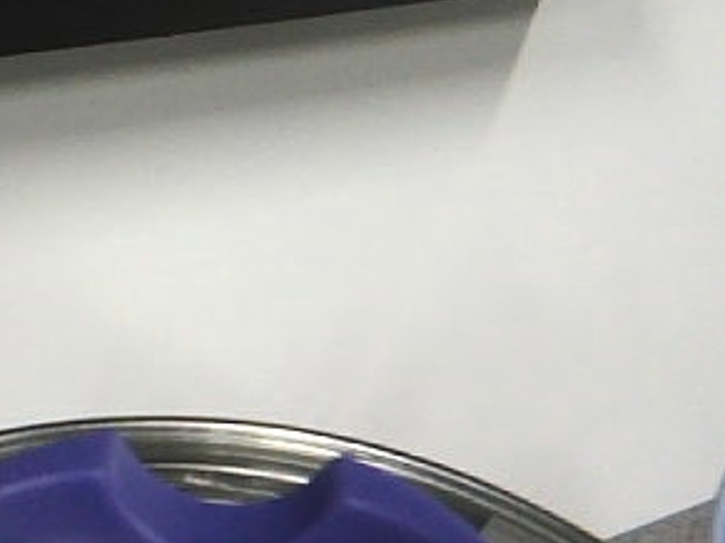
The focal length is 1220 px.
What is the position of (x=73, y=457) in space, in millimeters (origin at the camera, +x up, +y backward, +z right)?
(-14, -93, -22)

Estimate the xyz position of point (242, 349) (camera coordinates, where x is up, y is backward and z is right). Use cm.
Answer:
(-3.1, -47.8, -4.7)

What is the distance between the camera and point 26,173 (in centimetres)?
40.0

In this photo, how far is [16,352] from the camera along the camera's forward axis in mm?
420

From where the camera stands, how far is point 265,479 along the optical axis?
199 mm

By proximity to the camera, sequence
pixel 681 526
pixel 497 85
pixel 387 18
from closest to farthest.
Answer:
pixel 387 18, pixel 497 85, pixel 681 526

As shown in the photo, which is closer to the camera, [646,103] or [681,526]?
[646,103]

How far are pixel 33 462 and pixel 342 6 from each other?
1.001ft

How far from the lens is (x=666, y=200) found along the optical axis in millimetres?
587

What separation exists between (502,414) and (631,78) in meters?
0.158

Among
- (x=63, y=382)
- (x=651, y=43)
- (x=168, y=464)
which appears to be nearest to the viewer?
(x=168, y=464)

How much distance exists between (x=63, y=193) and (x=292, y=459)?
233 mm

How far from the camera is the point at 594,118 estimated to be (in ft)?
1.786

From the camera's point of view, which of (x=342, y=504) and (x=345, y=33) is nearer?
(x=342, y=504)

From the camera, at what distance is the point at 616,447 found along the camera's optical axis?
0.628m

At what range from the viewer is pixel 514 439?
1.918 feet

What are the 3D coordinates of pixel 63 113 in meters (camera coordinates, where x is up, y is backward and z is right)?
(0.053, -0.401, -0.100)

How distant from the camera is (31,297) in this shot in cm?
41.6

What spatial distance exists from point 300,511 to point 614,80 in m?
0.471

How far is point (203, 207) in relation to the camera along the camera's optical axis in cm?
44.6

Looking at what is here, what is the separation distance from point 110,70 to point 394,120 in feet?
0.407

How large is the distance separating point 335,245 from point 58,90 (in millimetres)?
136

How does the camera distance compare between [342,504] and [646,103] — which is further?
[646,103]
